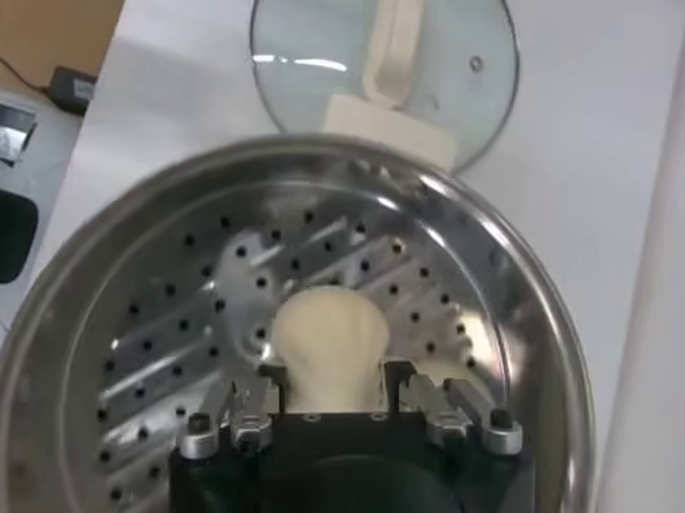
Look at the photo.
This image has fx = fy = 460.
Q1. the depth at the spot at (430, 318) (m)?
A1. 0.305 meters

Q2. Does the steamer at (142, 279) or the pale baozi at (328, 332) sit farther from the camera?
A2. The steamer

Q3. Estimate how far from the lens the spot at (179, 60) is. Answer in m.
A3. 0.445 meters

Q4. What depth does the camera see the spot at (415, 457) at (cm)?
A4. 14.2 centimeters

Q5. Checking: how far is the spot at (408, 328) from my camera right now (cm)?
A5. 30.3 centimeters

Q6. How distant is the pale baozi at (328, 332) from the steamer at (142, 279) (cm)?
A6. 12.6 centimeters

